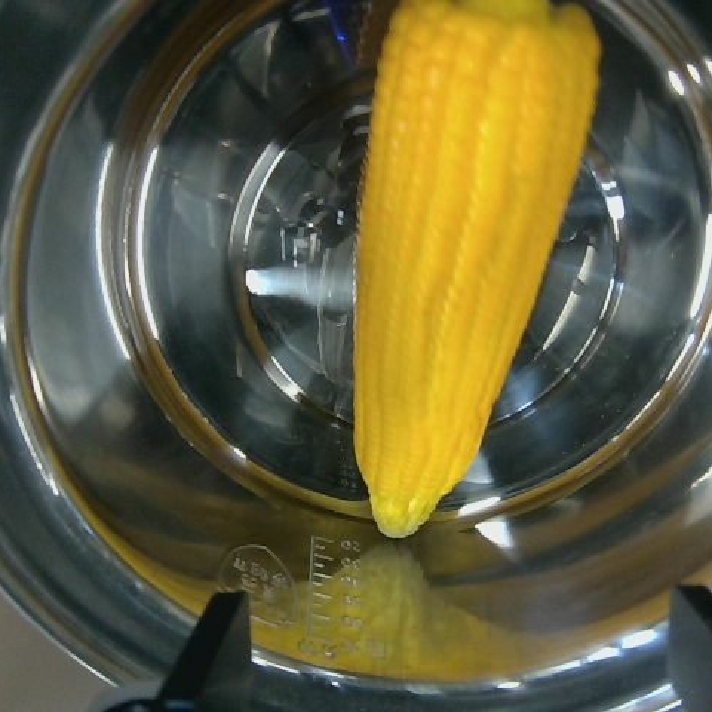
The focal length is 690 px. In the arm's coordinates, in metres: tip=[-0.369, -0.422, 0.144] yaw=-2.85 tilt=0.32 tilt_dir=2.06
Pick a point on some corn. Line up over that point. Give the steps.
Corn: pixel (487, 82)
Where the gripper would land: (427, 465)
Offset right in the picture ≈ 0.012 m
Offset up in the picture ≈ 0.112 m
Picture right, in the arm's axes = (cos(yaw), sin(yaw)) = (cos(-2.85), sin(-2.85)) = (-0.958, -0.287)
Picture up, in the arm's axes = (-sin(yaw), cos(yaw)) = (0.287, -0.958)
Move = offset right × picture right + offset up × picture up = 0.012 × (-0.958, -0.287) + 0.112 × (0.287, -0.958) = (0.021, -0.111) m
Target = tip + move = (-0.369, -0.422) + (0.021, -0.111) = (-0.348, -0.533) m
Length of the move = √(0.021² + (-0.111)²) = 0.113 m
Lined up to begin with (within 0.02 m)? 0.113 ≥ 0.02, so no
